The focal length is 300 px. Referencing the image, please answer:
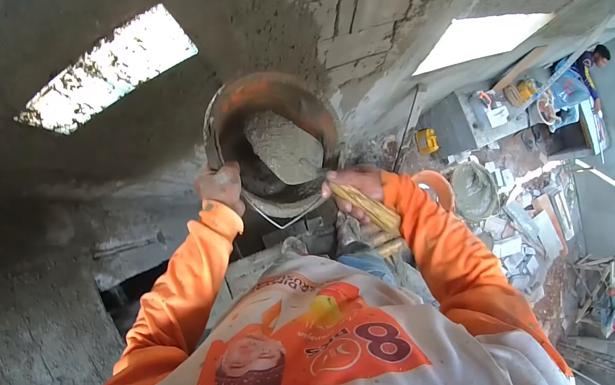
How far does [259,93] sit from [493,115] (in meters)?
2.129

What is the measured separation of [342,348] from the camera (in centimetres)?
19.9

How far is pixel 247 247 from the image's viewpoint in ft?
10.480

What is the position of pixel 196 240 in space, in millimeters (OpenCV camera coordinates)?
(-139, 59, 357)

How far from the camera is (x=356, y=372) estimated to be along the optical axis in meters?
0.174

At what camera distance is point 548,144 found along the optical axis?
2.883 m

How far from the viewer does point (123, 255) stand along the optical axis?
3.982ft

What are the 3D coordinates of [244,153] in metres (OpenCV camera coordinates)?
(-0.130, -0.083, 0.620)

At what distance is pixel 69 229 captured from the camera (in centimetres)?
91.5

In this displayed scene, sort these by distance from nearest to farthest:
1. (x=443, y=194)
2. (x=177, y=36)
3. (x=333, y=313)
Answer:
(x=333, y=313) → (x=177, y=36) → (x=443, y=194)

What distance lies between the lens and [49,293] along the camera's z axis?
2.197 ft

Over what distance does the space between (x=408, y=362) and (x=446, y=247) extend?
8.75 inches

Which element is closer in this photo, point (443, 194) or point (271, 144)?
point (271, 144)

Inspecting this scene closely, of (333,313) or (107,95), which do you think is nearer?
(333,313)

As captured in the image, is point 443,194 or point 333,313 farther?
point 443,194

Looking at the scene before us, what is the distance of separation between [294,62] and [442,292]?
719 mm

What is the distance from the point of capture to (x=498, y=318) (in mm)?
228

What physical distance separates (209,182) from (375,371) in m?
0.320

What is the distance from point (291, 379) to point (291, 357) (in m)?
0.025

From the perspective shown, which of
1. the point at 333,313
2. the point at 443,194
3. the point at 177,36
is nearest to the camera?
the point at 333,313

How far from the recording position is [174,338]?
0.302 meters

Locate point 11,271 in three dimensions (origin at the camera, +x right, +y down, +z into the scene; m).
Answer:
(-0.871, 0.213, 0.541)

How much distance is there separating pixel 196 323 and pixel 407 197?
336 mm
